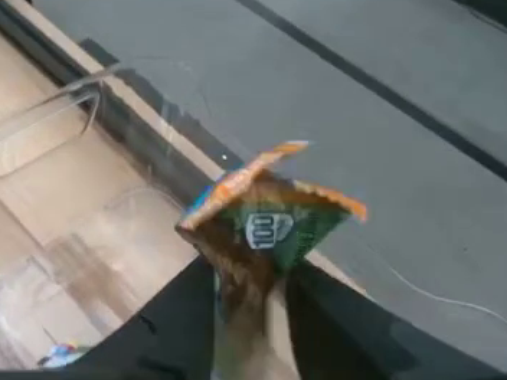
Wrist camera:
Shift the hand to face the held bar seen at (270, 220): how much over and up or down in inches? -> 0.1 to the right and 0.7 up
